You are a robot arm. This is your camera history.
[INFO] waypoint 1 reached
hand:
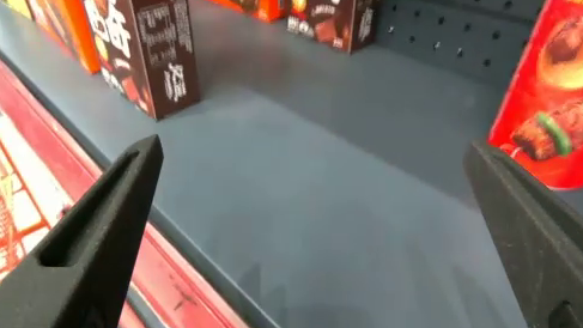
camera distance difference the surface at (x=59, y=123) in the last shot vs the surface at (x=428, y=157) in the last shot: 5 cm
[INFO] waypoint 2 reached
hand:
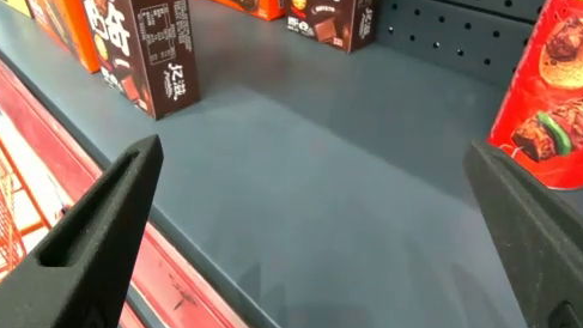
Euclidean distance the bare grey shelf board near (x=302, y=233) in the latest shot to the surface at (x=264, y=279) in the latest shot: 3 cm
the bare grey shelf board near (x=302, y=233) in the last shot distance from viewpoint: 21 cm
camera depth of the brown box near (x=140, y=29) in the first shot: 27 cm
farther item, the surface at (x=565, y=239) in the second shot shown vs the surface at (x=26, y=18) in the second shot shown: the surface at (x=26, y=18) in the second shot shown
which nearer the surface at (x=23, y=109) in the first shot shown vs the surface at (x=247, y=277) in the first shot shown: the surface at (x=247, y=277) in the first shot shown
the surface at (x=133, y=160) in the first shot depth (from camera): 11 cm
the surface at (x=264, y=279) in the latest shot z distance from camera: 19 cm
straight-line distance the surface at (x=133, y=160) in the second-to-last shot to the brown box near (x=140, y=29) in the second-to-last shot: 20 cm
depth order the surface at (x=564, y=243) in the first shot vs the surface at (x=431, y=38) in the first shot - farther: the surface at (x=431, y=38) in the first shot
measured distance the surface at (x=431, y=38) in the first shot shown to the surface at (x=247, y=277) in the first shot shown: 28 cm
